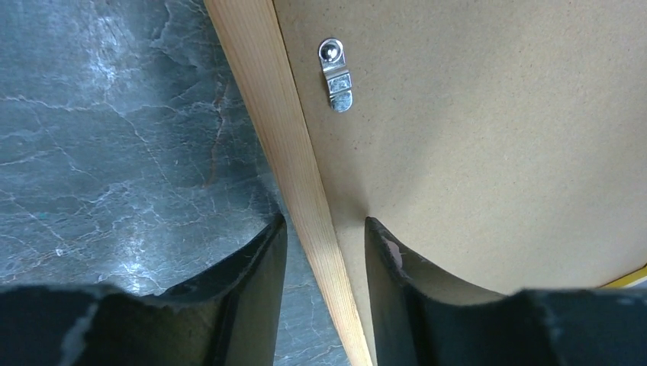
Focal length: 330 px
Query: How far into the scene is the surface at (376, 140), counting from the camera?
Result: ~13.1 centimeters
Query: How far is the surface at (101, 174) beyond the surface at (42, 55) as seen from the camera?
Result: ~2.4 centimeters
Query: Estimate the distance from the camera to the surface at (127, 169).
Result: ~11.1 centimeters
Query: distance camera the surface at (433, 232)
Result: ~18.2 centimeters
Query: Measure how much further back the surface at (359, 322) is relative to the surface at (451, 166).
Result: ~7.5 centimeters
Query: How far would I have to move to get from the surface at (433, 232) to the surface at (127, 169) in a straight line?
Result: ~14.9 centimeters
